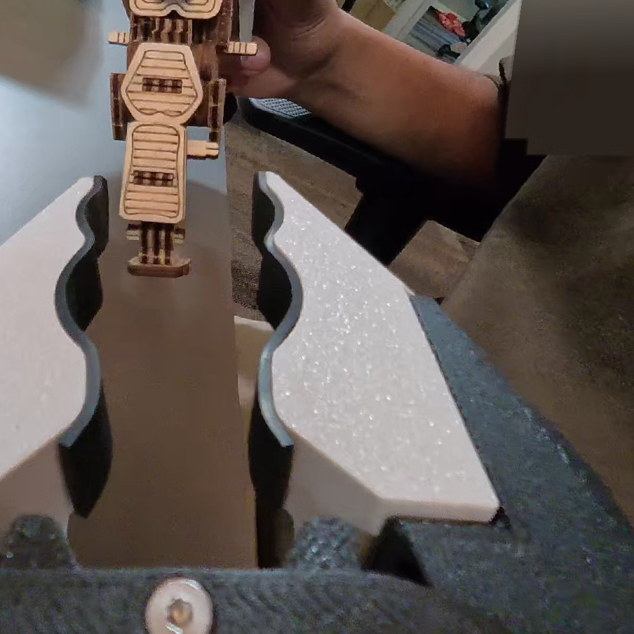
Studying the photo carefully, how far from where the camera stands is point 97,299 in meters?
0.10

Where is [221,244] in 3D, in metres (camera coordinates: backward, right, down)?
(-0.280, -0.050, -0.038)

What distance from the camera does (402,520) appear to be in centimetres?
7.0

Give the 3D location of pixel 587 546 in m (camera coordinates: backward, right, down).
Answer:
(-0.072, 0.026, 0.023)

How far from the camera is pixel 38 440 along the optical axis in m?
0.07

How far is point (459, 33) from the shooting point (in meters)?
4.48

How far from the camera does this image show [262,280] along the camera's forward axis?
109mm

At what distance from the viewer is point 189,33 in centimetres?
12.9

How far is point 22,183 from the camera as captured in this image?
215 millimetres

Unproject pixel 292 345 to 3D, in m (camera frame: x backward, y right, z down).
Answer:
(-0.086, -0.005, 0.004)

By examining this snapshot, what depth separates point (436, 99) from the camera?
352 millimetres

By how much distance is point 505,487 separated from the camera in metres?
0.07
